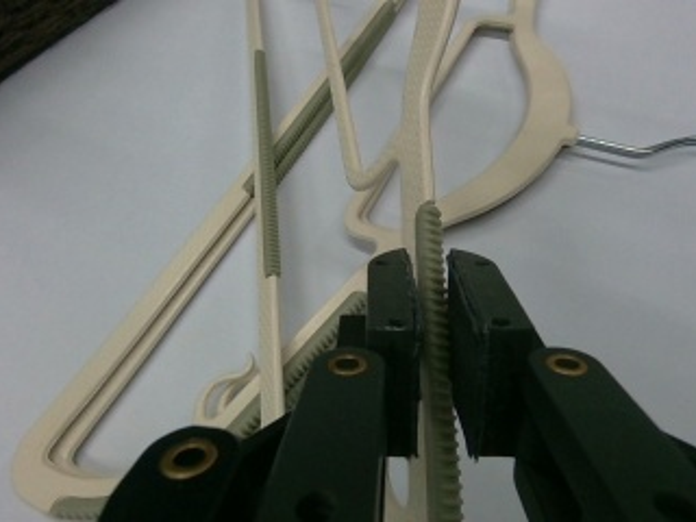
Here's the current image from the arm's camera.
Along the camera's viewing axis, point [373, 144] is 0.22 metres out.
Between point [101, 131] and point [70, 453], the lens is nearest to point [70, 453].
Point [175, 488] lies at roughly 0.05 metres from the camera.
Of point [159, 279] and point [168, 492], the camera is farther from point [159, 279].
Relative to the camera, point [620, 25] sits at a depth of 0.23 metres.
